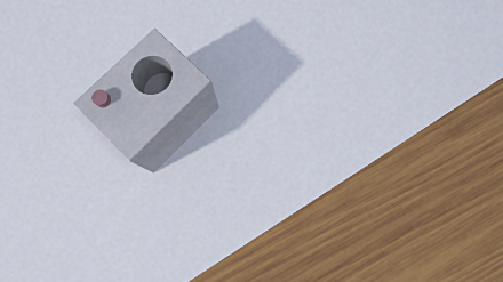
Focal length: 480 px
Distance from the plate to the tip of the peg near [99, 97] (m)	0.007
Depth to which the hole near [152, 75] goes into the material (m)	0.036
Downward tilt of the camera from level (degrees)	81
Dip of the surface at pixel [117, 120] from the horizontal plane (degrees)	0
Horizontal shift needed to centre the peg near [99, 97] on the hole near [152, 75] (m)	0.032
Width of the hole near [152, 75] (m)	0.025
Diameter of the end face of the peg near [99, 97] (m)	0.009
